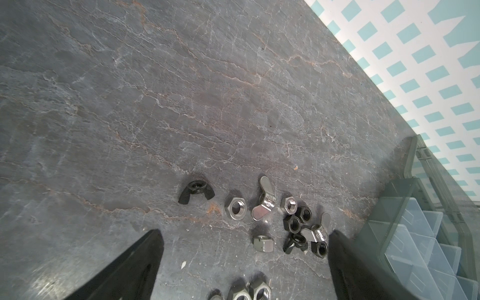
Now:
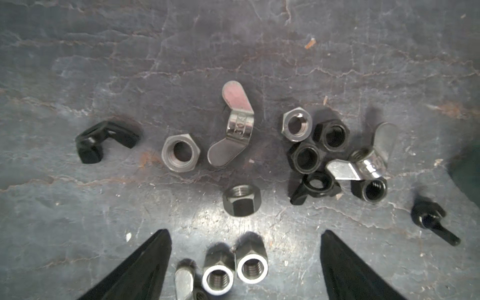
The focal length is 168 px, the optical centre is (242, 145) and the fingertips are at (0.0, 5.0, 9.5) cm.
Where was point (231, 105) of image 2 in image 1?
[264, 188]
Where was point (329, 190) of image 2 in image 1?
[304, 244]
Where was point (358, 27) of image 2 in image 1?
[313, 167]
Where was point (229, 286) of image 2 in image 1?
out of view
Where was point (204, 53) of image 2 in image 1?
[253, 159]
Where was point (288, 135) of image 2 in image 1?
[287, 210]
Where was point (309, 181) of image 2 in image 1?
[294, 238]
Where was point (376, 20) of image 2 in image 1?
[319, 166]
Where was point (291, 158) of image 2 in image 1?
[288, 223]
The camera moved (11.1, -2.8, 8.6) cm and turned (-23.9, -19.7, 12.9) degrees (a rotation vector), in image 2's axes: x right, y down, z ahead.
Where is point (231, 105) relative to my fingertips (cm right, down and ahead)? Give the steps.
Match in image 1: (264, 188)
Lens distortion: small
Without the rotation = (264, 188) rotated by (23.9, 19.7, -12.9) degrees = (330, 104)
Parallax in x = 330 - 231 = 99 px
Pixels from centre = 330 - 242 = 88 px
Depth = (focal length · move right - pixels from centre · move ahead) / parallax = (168 · 11.1 - 88 · 8.6) / 99 = (1864.8 - 756.8) / 99 = 1108 / 99 = 11.2 cm
Right of the camera = (x - centre x) · depth / focal length = (231 - 242) · 11.2 / 168 = -0.7 cm
Down from the camera = (y - centre y) · depth / focal length = (105 - 145) · 11.2 / 168 = -2.7 cm
Offset = (right, down, depth) - fingertips = (-0.7, -2.7, 11.2) - (0.0, 5.0, 9.5) = (-0.7, -7.7, 1.7) cm
Between the fingers? no
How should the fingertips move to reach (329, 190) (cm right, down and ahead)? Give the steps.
Match in image 1: (304, 244)
Lens distortion: small
Without the rotation = (304, 244) rotated by (23.9, 19.7, -12.9) degrees = (383, 152)
Parallax in x = 383 - 329 = 54 px
Pixels from centre = 383 - 242 = 141 px
Depth = (focal length · move right - pixels from centre · move ahead) / parallax = (168 · 11.1 - 141 · 8.6) / 54 = (1864.8 - 1212.6) / 54 = 652.2 / 54 = 12.1 cm
Right of the camera ≈ 6.4 cm
Down from the camera ≈ 3.0 cm
Offset = (right, down, depth) - fingertips = (6.4, 3.0, 12.1) - (0.0, 5.0, 9.5) = (6.4, -2.0, 2.6) cm
Between the fingers? no
